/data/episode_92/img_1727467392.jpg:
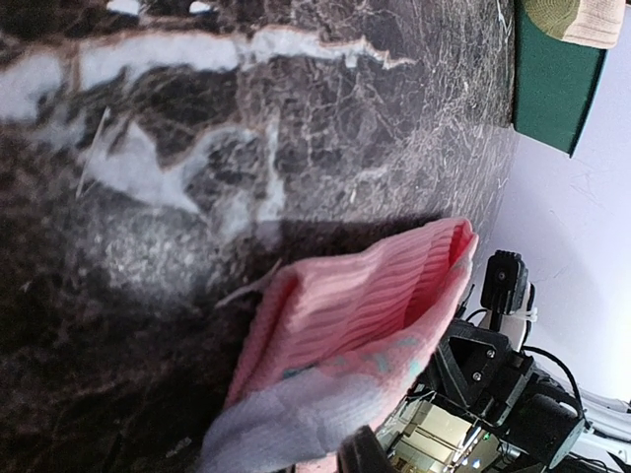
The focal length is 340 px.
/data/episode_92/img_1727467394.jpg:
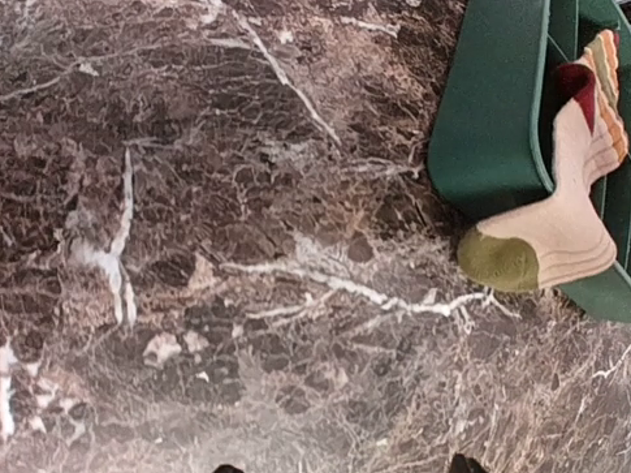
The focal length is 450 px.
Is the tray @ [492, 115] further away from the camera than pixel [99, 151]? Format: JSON {"estimate": true}
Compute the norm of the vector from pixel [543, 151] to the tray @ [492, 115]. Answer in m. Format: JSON {"estimate_m": 0.032}
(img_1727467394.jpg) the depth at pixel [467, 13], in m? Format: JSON {"estimate_m": 0.283}
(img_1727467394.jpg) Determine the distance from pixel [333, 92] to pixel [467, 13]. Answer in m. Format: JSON {"estimate_m": 0.141}
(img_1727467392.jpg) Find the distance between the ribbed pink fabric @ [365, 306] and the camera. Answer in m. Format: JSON {"estimate_m": 0.102}
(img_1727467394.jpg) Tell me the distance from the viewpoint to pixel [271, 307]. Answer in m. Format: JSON {"estimate_m": 0.204}
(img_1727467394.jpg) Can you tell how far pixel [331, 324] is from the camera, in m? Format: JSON {"estimate_m": 0.221}
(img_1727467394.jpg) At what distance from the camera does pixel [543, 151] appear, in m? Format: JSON {"estimate_m": 0.204}
